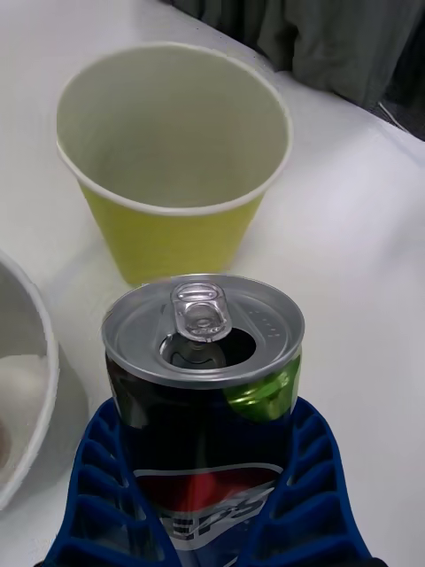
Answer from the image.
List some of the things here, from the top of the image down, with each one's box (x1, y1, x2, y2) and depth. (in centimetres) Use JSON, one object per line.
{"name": "dark gray curtain", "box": [171, 0, 424, 108], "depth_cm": 61.7}
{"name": "yellow paper cup", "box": [57, 43, 292, 285], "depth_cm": 42.8}

